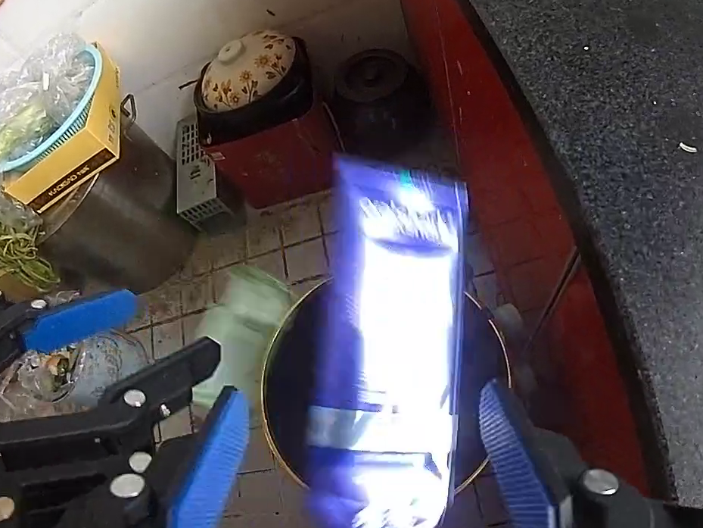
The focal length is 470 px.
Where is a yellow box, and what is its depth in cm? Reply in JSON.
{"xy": [92, 149], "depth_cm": 70.9}
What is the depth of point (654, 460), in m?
0.13
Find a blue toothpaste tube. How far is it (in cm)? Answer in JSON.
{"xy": [383, 416], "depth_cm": 15.0}
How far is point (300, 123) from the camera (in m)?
0.85
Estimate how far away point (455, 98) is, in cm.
62.9
